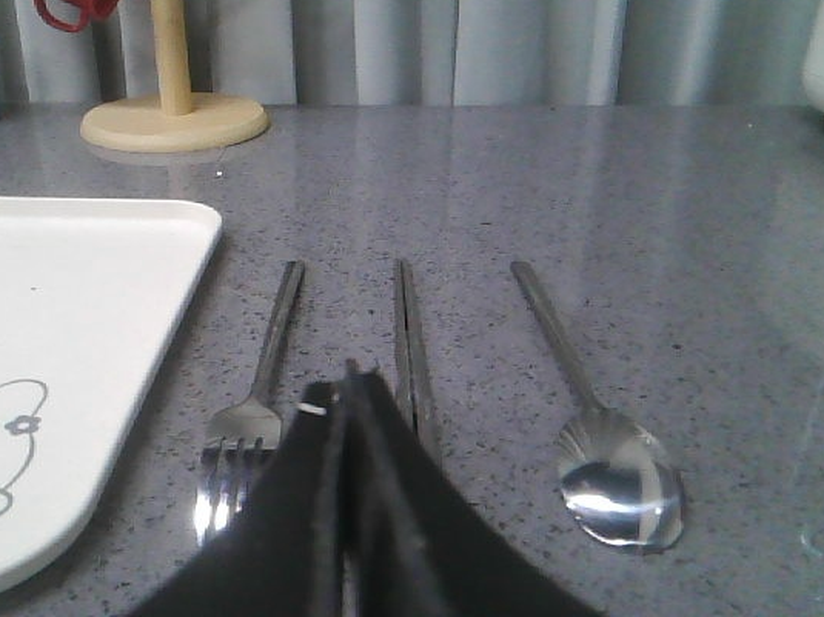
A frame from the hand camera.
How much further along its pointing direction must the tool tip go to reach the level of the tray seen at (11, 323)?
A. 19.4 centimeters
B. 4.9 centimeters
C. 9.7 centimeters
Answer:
A. 19.4 centimeters
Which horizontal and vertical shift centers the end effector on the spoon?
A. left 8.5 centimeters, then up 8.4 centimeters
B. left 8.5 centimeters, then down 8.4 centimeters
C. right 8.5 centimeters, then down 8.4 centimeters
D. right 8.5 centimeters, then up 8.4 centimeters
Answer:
C. right 8.5 centimeters, then down 8.4 centimeters
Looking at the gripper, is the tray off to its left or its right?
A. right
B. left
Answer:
B. left
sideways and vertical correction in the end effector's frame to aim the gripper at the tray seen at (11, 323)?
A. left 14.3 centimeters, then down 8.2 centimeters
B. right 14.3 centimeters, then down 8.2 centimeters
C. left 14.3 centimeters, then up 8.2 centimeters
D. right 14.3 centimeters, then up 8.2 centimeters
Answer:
A. left 14.3 centimeters, then down 8.2 centimeters
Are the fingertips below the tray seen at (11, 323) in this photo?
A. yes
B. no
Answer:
A. yes
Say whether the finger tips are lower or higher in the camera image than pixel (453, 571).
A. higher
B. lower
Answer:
A. higher
